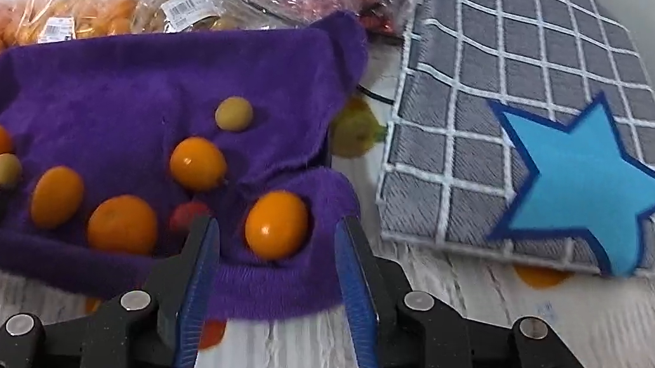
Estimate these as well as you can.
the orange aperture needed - 0.033 m
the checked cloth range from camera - 0.260 m
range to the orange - 0.189 m
